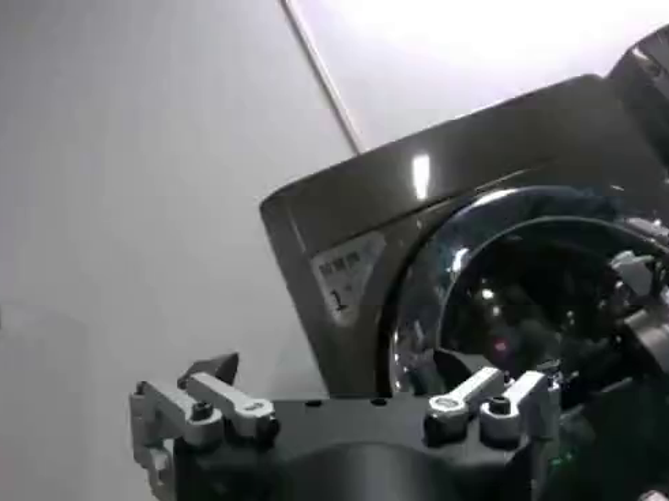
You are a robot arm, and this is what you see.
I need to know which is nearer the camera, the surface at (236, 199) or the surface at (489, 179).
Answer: surface at (489, 179)
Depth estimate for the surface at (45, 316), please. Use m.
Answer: 1.43
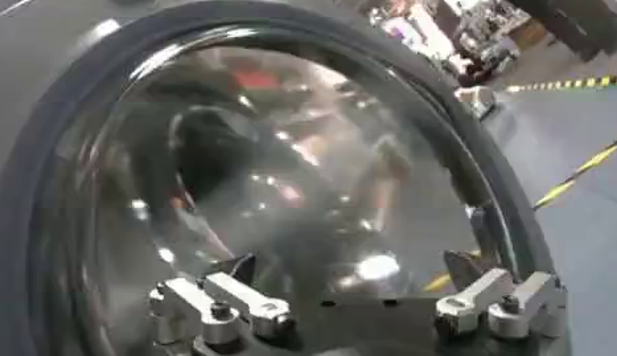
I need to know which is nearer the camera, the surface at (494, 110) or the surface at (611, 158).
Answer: surface at (611, 158)
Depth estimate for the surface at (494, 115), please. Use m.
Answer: 3.78
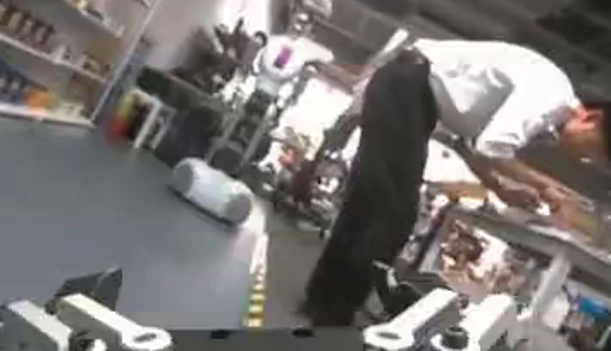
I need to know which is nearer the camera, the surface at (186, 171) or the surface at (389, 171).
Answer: surface at (389, 171)
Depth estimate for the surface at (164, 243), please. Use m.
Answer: 2.44
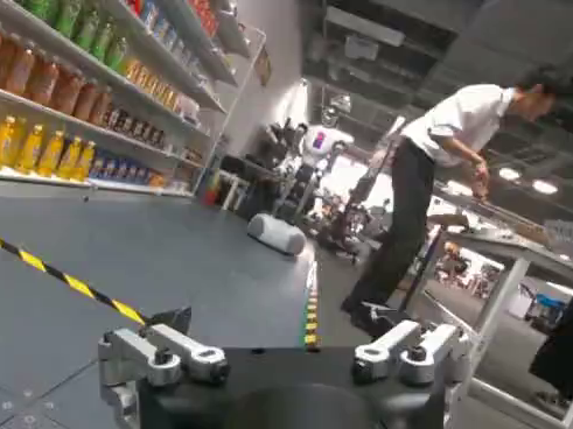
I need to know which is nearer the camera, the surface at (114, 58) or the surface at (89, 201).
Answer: surface at (114, 58)
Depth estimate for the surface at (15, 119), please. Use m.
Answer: 1.62
